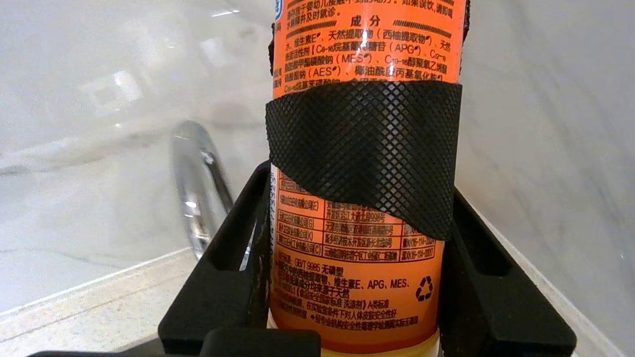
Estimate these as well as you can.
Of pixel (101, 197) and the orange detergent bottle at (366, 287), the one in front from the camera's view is the orange detergent bottle at (366, 287).
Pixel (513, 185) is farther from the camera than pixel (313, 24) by 389 mm.
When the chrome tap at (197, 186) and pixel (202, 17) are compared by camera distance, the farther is the chrome tap at (197, 186).
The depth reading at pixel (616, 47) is 314 mm.
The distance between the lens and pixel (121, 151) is 440 mm.
